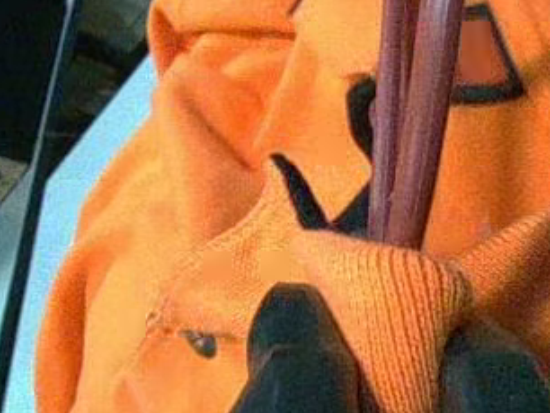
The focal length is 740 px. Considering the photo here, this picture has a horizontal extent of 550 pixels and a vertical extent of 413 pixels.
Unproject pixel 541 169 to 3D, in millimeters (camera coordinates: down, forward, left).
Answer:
(-9, 176, -65)

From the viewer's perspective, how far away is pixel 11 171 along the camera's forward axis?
1.014 m

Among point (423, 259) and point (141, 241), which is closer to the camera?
point (423, 259)

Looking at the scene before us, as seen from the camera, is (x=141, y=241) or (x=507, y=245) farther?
(x=141, y=241)

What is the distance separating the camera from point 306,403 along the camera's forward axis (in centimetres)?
6.5

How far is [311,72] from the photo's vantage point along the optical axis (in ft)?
0.788

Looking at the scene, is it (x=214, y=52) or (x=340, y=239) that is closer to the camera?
(x=340, y=239)

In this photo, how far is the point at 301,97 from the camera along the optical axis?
250 mm

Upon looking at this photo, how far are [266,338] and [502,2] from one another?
0.149m

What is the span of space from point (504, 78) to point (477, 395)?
0.139m

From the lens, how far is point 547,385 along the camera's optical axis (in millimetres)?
67

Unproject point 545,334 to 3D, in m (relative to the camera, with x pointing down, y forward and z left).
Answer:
(0.018, 0.100, -0.038)

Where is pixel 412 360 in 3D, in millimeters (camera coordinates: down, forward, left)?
(16, 72, -14)

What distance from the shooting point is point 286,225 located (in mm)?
114

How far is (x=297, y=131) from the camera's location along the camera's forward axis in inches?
9.90

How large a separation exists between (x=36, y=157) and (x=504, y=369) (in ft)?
3.222

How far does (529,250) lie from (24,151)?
0.963 m

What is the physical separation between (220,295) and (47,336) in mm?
268

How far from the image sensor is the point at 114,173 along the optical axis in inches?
15.31

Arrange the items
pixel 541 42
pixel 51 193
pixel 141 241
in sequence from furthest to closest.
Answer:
1. pixel 51 193
2. pixel 141 241
3. pixel 541 42

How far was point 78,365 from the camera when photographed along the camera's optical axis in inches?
14.64

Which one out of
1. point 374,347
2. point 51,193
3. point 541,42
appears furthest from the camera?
point 51,193
